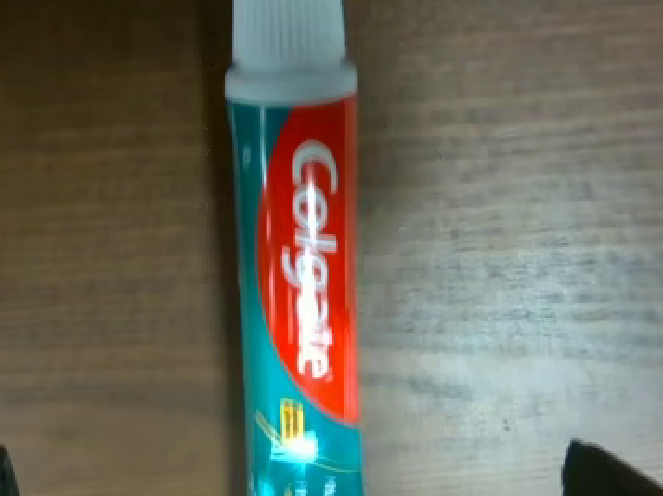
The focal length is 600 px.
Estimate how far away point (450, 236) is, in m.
0.128
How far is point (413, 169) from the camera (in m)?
0.121
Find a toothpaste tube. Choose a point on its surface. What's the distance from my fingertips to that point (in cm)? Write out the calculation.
Where the fingertips would meet: pixel (273, 481), depth ≈ 9.5 cm
Toothpaste tube: pixel (290, 77), depth ≈ 9.6 cm
Ahead = object depth − fingertip depth = 9.6 − 9.5 = 0.1 cm
Right of the fingertips ≈ 0.3 cm
Down from the fingertips ≈ -6.4 cm
Distance = √(ahead² + right² + down²) = √(0.1² + 0.3² + (-6.4)²) = 6.4 cm
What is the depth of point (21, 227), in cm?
12.3
